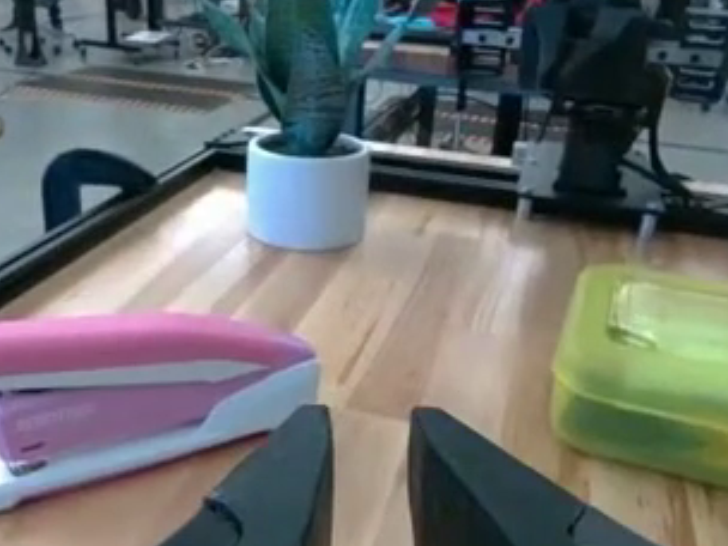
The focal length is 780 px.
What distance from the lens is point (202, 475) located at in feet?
1.131

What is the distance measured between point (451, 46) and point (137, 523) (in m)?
1.548

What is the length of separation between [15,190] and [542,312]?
3006mm

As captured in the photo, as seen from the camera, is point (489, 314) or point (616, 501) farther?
point (489, 314)

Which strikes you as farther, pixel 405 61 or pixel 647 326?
pixel 405 61

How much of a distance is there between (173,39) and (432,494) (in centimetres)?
540.9

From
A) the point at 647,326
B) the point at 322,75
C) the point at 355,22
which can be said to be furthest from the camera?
the point at 355,22

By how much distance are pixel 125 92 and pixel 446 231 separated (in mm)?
4413

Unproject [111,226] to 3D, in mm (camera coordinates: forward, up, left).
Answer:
(607, 37, 201)

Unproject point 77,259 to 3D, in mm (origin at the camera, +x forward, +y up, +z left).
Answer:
(558, 10, 211)

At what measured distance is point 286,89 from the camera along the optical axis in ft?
1.864

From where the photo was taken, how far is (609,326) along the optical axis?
1.312 ft

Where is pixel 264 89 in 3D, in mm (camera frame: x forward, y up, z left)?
(589, 138, 76)

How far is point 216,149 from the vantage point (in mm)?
784

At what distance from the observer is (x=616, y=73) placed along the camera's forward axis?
2.038 ft

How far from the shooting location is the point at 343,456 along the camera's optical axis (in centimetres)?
36.9

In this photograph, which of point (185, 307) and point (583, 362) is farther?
point (185, 307)

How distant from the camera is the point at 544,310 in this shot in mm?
537

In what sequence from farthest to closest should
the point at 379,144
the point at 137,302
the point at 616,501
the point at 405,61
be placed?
the point at 405,61 → the point at 379,144 → the point at 137,302 → the point at 616,501

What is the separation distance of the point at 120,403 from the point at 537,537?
0.285m

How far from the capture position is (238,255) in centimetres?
59.0

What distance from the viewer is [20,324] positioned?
0.306m

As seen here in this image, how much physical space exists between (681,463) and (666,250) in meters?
0.328
